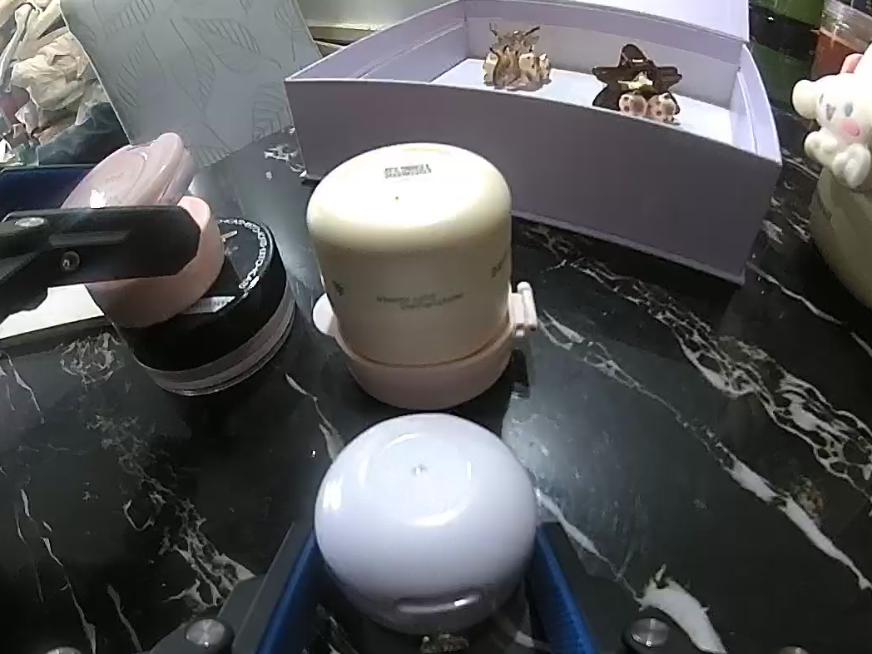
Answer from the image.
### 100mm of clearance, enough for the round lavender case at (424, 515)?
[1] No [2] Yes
[2]

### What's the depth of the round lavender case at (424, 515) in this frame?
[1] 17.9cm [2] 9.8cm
[2]

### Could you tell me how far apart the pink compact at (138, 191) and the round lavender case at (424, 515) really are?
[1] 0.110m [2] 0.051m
[1]

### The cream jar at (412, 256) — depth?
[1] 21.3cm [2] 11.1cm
[2]

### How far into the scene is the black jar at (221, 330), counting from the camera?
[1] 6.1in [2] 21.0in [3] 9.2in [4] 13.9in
[1]

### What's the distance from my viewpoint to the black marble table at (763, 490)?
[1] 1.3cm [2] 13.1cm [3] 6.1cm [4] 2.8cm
[2]

